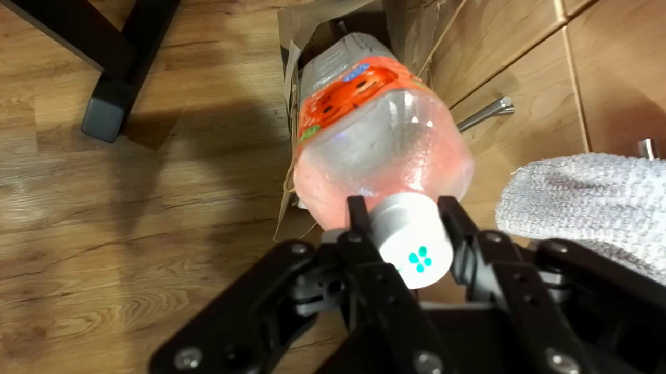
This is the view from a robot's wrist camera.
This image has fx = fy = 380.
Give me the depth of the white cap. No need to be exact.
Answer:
about 148 mm
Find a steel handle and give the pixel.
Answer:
[485, 115]
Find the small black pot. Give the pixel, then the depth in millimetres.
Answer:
no small black pot visible
